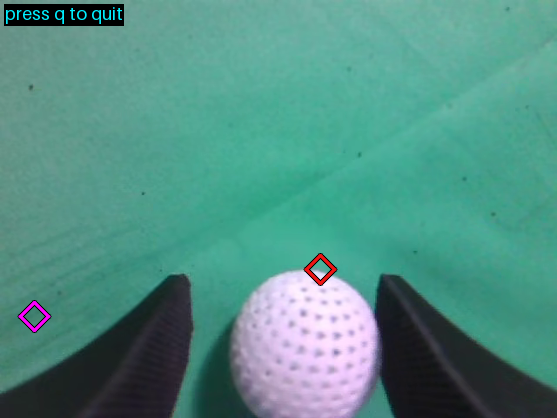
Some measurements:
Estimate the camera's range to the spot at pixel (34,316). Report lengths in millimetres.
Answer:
126 mm.
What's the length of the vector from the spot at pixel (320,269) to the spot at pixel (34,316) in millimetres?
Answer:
87 mm.
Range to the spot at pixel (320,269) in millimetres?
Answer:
139 mm.
